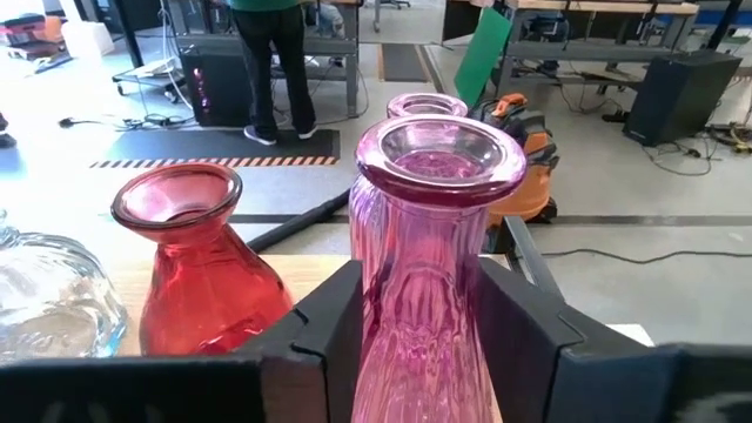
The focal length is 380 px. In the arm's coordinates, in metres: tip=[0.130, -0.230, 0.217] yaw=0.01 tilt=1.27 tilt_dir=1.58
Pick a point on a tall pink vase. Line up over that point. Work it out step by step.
Tall pink vase: pixel (432, 235)
Spot straight below the gripper: (420, 276)
Gap right in the image ≈ 0.001 m
Gap up in the image ≈ -0.006 m, after correcting for the viewing angle (in raw pixels, the point is above the landing spot)
Image right, in the arm's axes = (cos(yaw), sin(yaw)) = (cos(0.01), sin(0.01)) = (1.000, 0.010)
Image up, in the arm's axes = (-sin(yaw), cos(yaw)) = (-0.010, 1.000)
Move = gap right × image right + gap up × image up = 0.001 × (1.000, 0.010) + (-0.006) × (-0.010, 1.000) = (0.001, -0.006) m
Target = tip + move = (0.130, -0.230) + (0.001, -0.006) = (0.131, -0.236) m
Length of the move = √(0.001² + (-0.006)²) = 0.006 m
Already lined up (within 0.02 m)? 0.006 < 0.02, so yes
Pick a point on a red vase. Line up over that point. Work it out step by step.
Red vase: pixel (194, 264)
Spot straight below the gripper: (420, 276)
Gap right in the image ≈ -0.081 m
Gap up in the image ≈ 0.023 m
Image right, in the arm's axes = (cos(yaw), sin(yaw)) = (cos(0.01), sin(0.01)) = (1.000, 0.010)
Image up, in the arm's axes = (-sin(yaw), cos(yaw)) = (-0.010, 1.000)
Move = gap right × image right + gap up × image up = -0.081 × (1.000, 0.010) + 0.023 × (-0.010, 1.000) = (-0.081, 0.022) m
Target = tip + move = (0.130, -0.230) + (-0.081, 0.022) = (0.049, -0.208) m
Length of the move = √((-0.081)² + 0.022²) = 0.084 m
Already lined up (within 0.02 m)? 0.084 ≥ 0.02, so no
